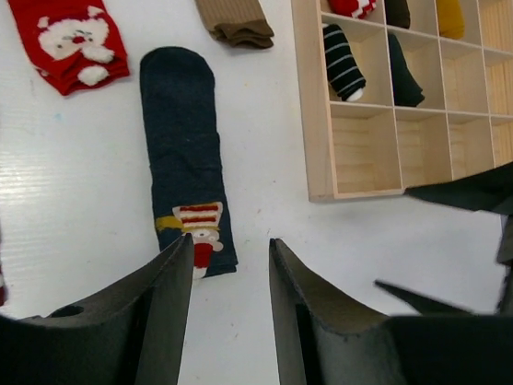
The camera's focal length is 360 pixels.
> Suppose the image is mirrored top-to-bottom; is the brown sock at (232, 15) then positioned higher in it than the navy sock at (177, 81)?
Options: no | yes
no
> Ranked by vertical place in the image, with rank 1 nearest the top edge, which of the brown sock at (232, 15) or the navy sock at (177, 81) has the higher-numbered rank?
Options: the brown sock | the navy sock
the navy sock
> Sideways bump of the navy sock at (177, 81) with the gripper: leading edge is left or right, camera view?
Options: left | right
left
